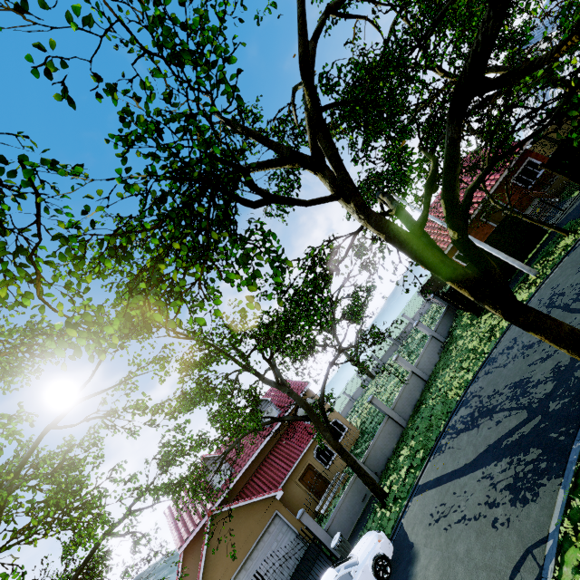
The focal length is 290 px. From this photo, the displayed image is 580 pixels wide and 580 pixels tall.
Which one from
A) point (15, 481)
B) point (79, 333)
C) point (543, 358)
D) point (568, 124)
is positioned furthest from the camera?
point (568, 124)

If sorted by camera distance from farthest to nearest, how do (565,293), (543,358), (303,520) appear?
1. (303,520)
2. (565,293)
3. (543,358)

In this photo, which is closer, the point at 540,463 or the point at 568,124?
the point at 540,463

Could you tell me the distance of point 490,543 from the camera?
22.6 ft

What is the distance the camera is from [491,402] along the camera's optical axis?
35.6ft

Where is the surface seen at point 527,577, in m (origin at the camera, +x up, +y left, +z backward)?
(-5.60, -4.63, -5.65)

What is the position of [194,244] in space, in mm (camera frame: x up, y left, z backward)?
(729, 1524, -4621)

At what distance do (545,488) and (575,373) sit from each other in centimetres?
336

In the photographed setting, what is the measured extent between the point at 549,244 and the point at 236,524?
23748 millimetres

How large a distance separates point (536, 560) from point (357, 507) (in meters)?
10.9

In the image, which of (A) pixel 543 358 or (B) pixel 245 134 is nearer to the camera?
(B) pixel 245 134

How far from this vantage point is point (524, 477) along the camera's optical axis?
7.28 metres

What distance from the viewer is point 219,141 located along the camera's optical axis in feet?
14.7

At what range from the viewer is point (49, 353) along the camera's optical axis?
3252 mm

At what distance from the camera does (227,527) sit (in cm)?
1692

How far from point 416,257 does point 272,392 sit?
28.5 m

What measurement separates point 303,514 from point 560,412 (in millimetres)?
12159

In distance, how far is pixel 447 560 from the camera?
773 centimetres

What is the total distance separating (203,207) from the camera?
5.07 meters

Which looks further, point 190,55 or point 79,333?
point 79,333

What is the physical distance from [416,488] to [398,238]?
37.2 feet

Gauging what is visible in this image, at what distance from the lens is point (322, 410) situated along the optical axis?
49.4 ft

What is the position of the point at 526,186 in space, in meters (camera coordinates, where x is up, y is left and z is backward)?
(5.02, -11.42, -14.02)
